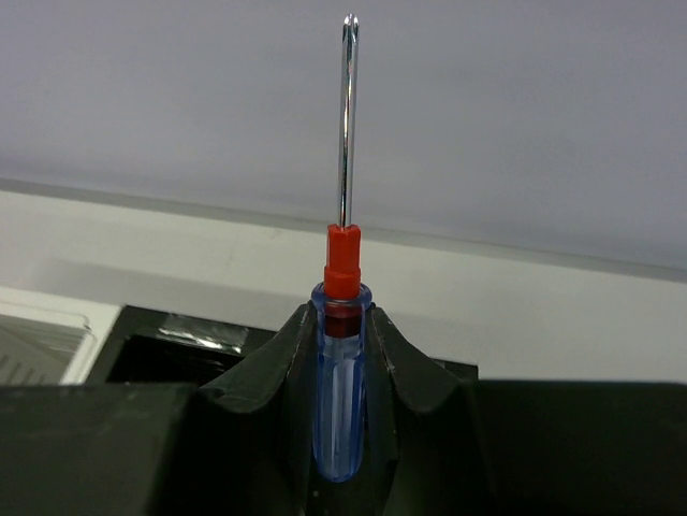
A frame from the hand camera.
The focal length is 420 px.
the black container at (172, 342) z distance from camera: 8 in
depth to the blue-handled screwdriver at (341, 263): 5 in
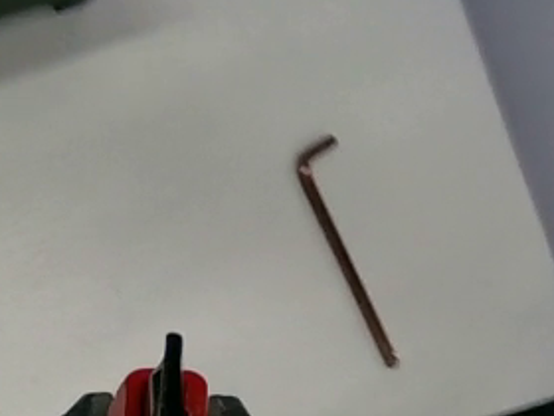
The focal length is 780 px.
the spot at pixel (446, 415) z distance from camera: 22 in
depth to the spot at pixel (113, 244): 17 in
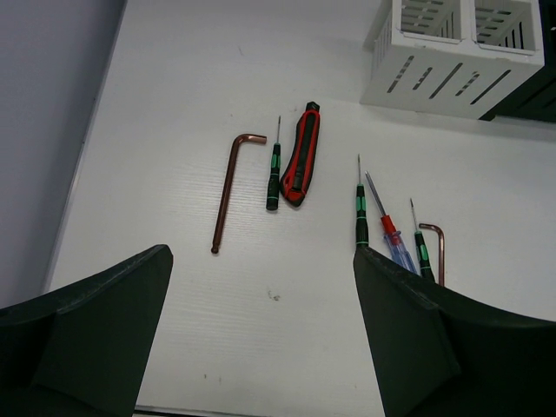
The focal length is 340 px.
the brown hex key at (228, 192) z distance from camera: 18 in
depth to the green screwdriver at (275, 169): 18 in
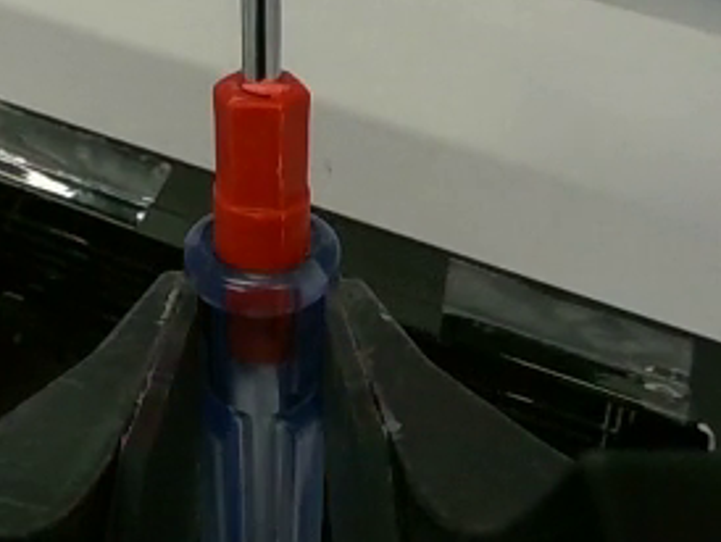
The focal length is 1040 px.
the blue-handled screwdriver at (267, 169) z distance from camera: 5 in
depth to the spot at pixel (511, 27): 14 in
